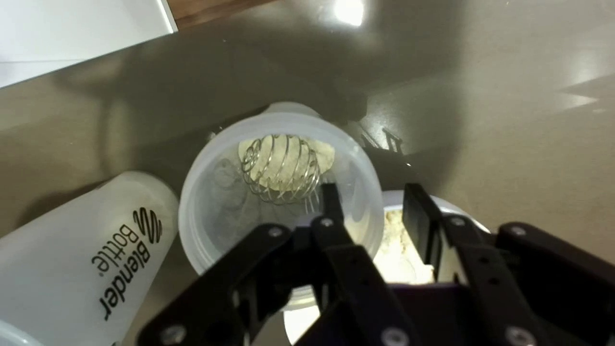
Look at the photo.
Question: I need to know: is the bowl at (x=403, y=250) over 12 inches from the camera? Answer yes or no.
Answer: No.

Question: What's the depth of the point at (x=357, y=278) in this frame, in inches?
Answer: Approximately 3.6 inches.

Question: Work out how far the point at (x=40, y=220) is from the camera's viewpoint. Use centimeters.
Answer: The camera is 19.1 centimeters from the point at (x=40, y=220).

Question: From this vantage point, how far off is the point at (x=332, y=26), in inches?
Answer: I'd estimate 9.8 inches.

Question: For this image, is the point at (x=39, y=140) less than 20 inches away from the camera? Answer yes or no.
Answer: Yes.

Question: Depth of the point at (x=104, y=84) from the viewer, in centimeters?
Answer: Estimated at 25.4 centimeters.

